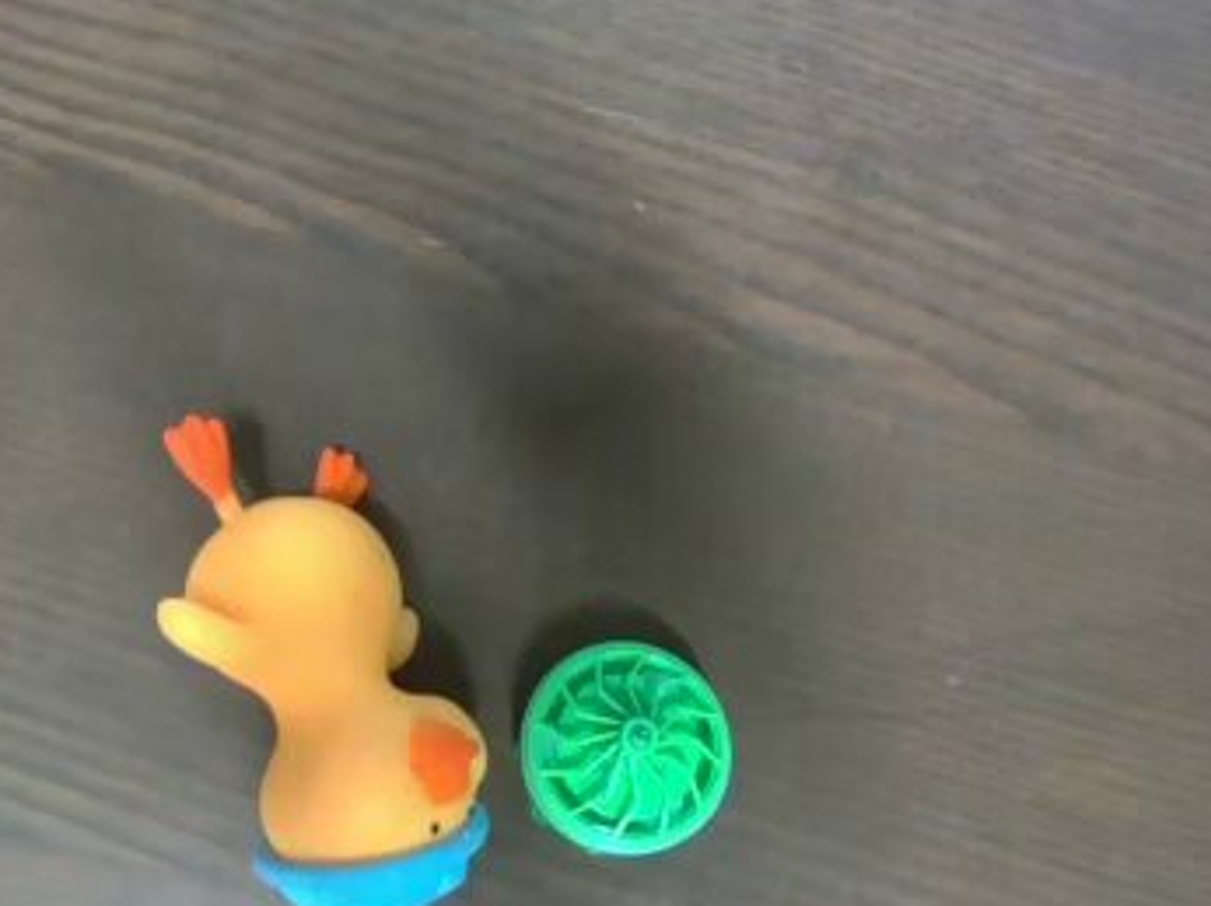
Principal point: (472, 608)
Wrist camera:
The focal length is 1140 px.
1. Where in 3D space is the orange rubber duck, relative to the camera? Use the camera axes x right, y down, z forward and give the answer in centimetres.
(-4.1, 0.2, 25.6)
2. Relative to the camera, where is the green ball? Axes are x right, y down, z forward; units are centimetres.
(3.6, 2.9, 27.0)
